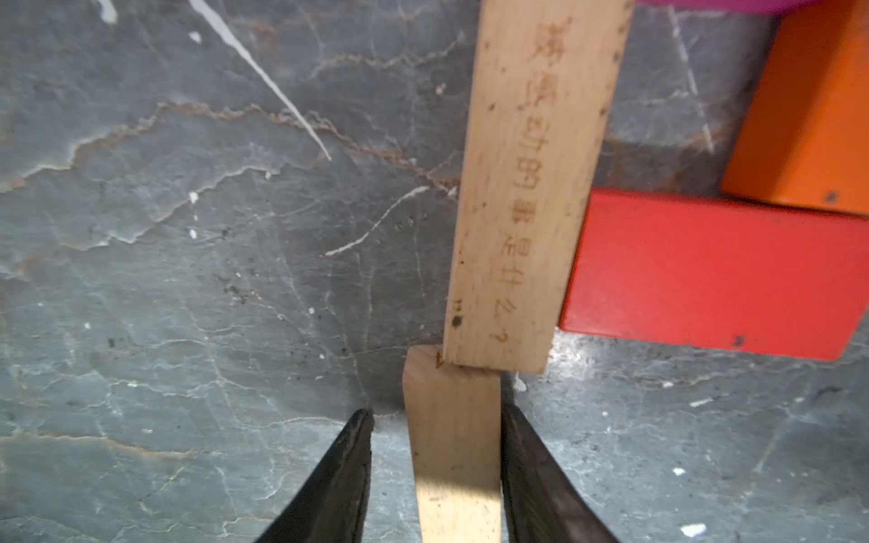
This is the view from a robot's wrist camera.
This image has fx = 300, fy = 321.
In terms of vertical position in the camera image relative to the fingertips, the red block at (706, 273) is further up.
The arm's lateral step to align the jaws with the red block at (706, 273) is 55 mm right.
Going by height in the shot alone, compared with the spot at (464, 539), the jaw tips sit higher.
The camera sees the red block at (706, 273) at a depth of 62 mm.
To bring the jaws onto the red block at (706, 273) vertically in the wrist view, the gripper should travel 58 mm up.
